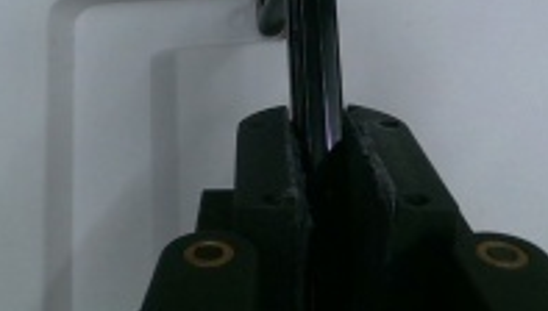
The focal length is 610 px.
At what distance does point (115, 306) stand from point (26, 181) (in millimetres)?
37

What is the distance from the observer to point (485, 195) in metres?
0.136

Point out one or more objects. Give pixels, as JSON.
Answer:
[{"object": "thin black handle", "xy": [307, 34]}]

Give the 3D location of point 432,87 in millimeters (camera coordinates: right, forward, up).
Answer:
(36, 139, 16)

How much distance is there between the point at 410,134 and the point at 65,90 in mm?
92

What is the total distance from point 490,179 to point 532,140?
0.51 inches

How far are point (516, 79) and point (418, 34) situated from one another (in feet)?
0.079

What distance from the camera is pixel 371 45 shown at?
5.49 inches

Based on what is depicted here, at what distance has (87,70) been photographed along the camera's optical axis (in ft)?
0.489

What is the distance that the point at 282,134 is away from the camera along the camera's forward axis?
97 millimetres

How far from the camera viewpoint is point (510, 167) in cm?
13.6

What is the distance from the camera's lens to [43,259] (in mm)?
142

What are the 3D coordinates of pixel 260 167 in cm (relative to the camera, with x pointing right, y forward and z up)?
(-0.2, 8.8, -0.2)

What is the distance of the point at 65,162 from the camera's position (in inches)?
5.77

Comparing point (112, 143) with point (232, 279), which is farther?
point (112, 143)

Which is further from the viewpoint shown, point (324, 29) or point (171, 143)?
point (171, 143)

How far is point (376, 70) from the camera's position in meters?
0.139

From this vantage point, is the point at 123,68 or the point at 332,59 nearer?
the point at 332,59
